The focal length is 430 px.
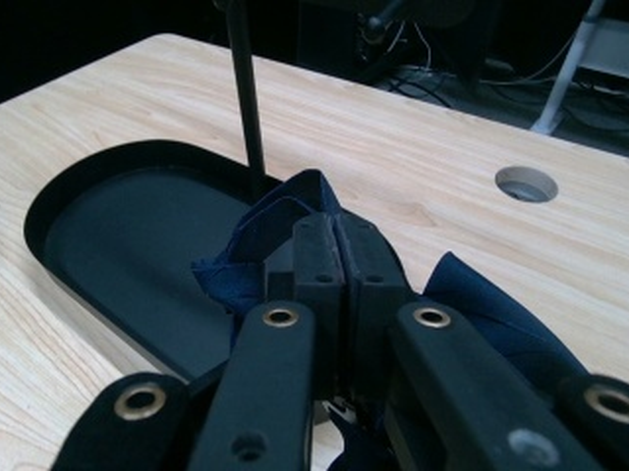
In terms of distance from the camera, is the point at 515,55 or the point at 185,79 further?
the point at 515,55

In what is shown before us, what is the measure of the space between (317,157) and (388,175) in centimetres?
6.8

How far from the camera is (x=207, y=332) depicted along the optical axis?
26.7 cm

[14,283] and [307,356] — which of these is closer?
[307,356]

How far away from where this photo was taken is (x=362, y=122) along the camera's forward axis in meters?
0.440

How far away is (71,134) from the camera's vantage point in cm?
43.6

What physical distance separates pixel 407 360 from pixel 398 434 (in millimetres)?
15

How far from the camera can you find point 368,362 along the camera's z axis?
0.267 ft

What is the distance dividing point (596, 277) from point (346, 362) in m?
0.281

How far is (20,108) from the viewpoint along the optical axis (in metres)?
0.478

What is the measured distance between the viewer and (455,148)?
40.5 cm

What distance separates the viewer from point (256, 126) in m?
0.283

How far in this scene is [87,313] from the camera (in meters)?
0.280

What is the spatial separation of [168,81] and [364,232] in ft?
1.623

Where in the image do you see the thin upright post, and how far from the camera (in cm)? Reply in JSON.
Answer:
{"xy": [248, 108], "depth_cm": 27.2}

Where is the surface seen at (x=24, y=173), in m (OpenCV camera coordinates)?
(-0.275, -0.059, 0.391)

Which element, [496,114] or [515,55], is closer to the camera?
[496,114]

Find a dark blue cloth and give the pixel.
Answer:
[268,240]

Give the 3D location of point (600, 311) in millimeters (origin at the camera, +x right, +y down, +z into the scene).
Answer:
(181, 48, 277)
